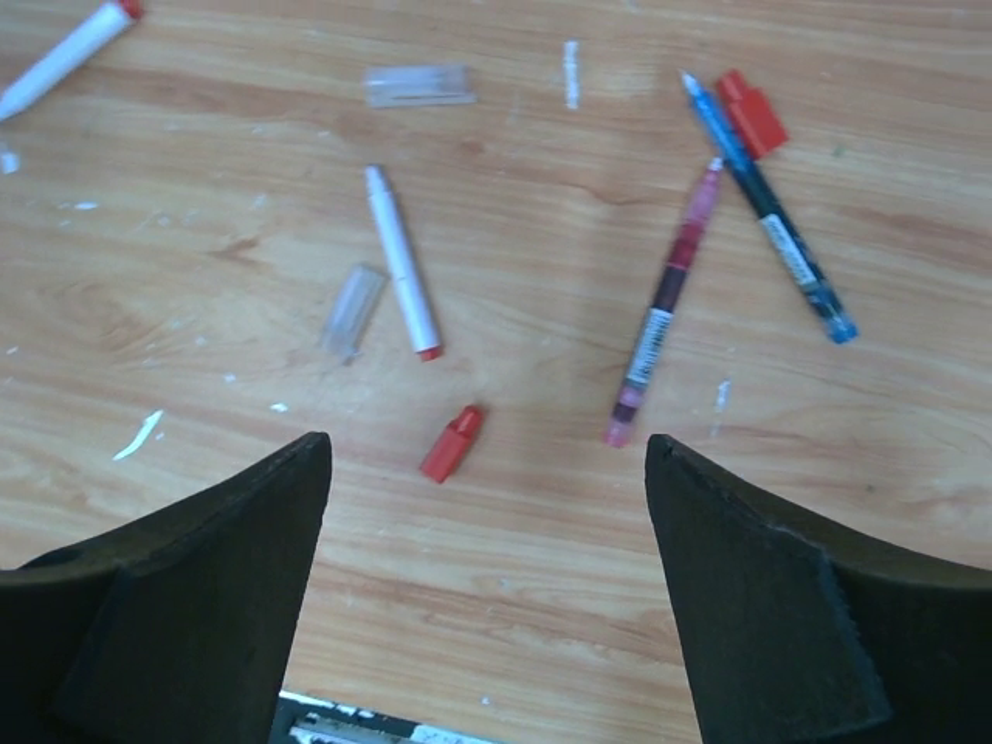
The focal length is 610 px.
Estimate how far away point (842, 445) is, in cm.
24.5
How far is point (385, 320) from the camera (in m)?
0.26
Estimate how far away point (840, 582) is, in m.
0.07
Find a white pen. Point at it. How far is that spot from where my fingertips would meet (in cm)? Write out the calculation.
Where the fingertips would meet: at (465, 447), depth ≈ 14.9 cm
White pen: at (411, 295), depth ≈ 24.8 cm
Forward = object depth - fingertip depth = 24.8 - 14.9 = 9.9 cm
Right of the fingertips ≈ -2.7 cm
Down from the fingertips ≈ -5.0 cm
Distance = √(forward² + right² + down²) = √(9.9² + (-2.7)² + (-5.0)²) = 11.4 cm
